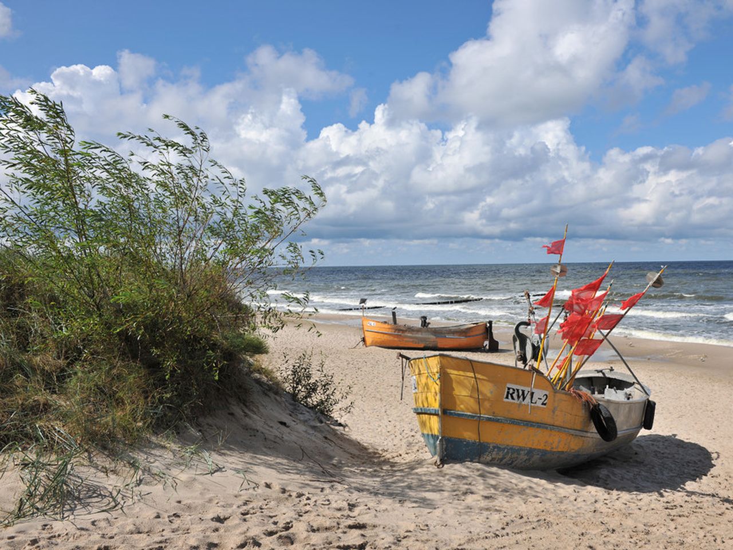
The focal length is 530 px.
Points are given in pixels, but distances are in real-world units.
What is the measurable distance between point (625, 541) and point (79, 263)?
6216 mm

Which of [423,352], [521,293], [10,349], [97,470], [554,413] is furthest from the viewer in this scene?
[521,293]

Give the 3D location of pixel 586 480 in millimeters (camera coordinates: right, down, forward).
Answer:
(3205, 2996, 7742)

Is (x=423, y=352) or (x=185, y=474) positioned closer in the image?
(x=185, y=474)

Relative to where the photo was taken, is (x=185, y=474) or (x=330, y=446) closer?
(x=185, y=474)

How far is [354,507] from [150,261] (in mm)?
3403

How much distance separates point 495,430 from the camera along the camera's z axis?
6949 millimetres

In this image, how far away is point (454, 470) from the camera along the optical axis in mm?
6695

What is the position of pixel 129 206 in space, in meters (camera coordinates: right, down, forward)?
(-2.63, -0.76, 5.88)

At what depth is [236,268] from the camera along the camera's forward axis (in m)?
6.47

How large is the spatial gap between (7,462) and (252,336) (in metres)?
6.24

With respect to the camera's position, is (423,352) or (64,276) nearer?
(64,276)

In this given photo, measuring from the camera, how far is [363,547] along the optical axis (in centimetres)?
416

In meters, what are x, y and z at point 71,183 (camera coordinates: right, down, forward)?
(-3.07, -0.96, 5.52)

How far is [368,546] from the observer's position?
13.7 ft

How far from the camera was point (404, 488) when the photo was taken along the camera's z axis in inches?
231

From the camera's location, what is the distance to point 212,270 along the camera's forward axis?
638 cm

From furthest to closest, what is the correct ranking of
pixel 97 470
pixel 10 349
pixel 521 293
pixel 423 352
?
1. pixel 521 293
2. pixel 423 352
3. pixel 10 349
4. pixel 97 470

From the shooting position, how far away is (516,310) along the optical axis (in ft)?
110

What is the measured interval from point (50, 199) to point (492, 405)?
18.6ft

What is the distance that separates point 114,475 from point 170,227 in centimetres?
285

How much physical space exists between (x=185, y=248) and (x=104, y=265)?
2.96 ft

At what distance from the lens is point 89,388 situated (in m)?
5.24
